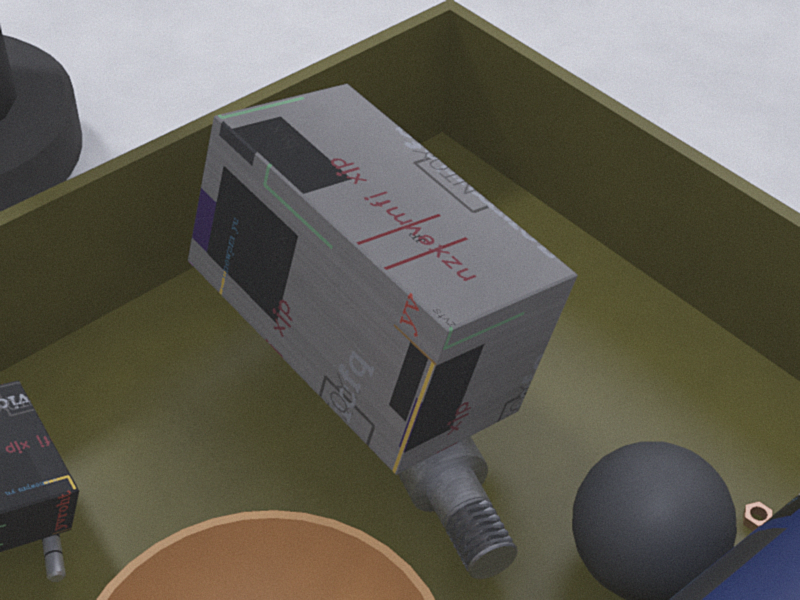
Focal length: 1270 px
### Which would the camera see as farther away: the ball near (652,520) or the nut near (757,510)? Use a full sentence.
For the ball near (652,520) versus the nut near (757,510), the deeper object is the nut.

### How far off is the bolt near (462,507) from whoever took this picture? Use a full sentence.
Looking through the camera, the bolt near (462,507) is about 0.452 metres away.

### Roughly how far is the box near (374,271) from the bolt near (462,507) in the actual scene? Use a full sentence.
distance from the box near (374,271) to the bolt near (462,507) is roughly 0.095 metres

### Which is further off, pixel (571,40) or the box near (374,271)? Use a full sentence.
Of pixel (571,40) and the box near (374,271), the one sitting further away is pixel (571,40).

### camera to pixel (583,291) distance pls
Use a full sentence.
The camera sees pixel (583,291) at a depth of 0.565 metres.

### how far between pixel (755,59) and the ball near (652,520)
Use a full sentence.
A straight line from pixel (755,59) to the ball near (652,520) would be 0.368 metres long.

